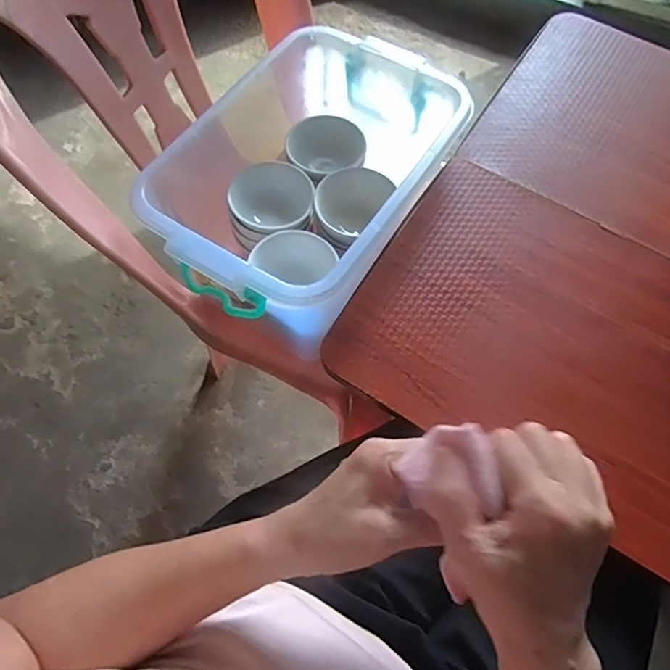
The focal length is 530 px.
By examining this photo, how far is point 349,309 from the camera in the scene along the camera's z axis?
518mm

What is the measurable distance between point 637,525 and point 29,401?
1003mm

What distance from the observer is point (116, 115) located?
55.6cm

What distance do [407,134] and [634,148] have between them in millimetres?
252

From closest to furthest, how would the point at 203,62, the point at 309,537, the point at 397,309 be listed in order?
1. the point at 309,537
2. the point at 397,309
3. the point at 203,62

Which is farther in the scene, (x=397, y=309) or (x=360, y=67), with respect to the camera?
(x=360, y=67)

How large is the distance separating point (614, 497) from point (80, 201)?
0.535 meters

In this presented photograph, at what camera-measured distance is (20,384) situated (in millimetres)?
1020

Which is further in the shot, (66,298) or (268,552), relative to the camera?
(66,298)

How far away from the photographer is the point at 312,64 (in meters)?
0.628

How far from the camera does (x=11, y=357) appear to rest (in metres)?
1.042

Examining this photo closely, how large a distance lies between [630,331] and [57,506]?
36.56 inches

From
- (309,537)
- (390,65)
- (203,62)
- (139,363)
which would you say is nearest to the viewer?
(309,537)

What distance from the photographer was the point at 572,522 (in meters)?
0.262

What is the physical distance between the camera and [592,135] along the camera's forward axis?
0.601 metres

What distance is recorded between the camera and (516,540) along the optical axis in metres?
0.265

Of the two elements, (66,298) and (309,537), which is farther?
(66,298)

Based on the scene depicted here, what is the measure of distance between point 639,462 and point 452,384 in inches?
6.85

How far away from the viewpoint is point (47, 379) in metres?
1.035

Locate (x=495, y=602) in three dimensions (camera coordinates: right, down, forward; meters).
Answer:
(0.082, 0.137, 0.274)

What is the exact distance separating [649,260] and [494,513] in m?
0.387

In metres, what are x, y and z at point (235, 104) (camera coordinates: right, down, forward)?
(-0.108, -0.250, 0.580)

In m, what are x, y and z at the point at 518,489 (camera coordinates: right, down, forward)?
(0.092, 0.078, 0.268)
